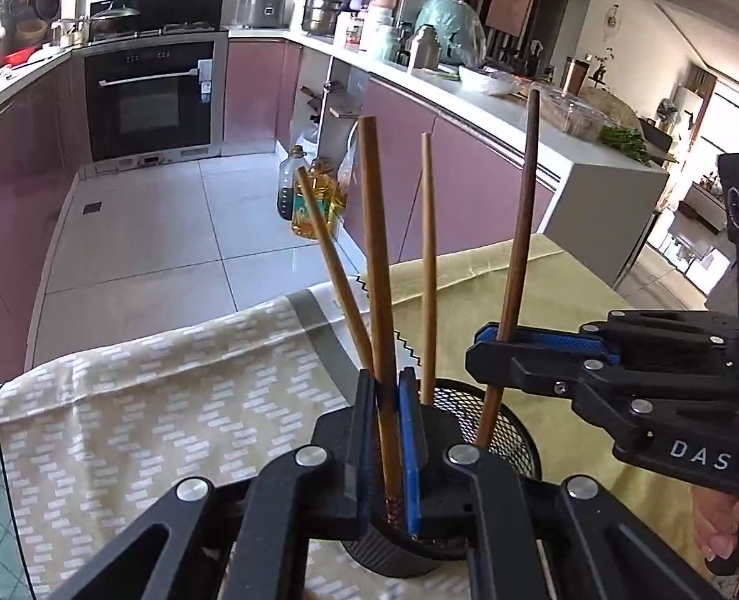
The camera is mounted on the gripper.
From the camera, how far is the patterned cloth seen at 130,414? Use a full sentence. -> The depth of the patterned cloth seen at 130,414 is 8.7 inches.
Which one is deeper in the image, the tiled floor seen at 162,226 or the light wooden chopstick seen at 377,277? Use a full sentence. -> Measured from the camera, the farther of the light wooden chopstick seen at 377,277 and the tiled floor seen at 162,226 is the tiled floor.
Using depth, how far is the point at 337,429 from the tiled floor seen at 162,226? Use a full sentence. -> Measured point to point, the point at 337,429 and the tiled floor seen at 162,226 are 69.2 inches apart.
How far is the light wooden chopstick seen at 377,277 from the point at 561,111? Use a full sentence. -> Between the light wooden chopstick seen at 377,277 and the point at 561,111, the distance is 36.2 inches.
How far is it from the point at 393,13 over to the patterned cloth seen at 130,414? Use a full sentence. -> A string stretched from the point at 393,13 to the patterned cloth seen at 130,414 would measure 69.4 inches.
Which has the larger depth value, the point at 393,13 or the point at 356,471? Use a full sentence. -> Checking the point at 393,13 against the point at 356,471, the farther from the camera turns out to be the point at 393,13.
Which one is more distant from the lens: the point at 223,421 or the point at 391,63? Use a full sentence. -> Of the pair the point at 223,421 and the point at 391,63, the one farther out is the point at 391,63.
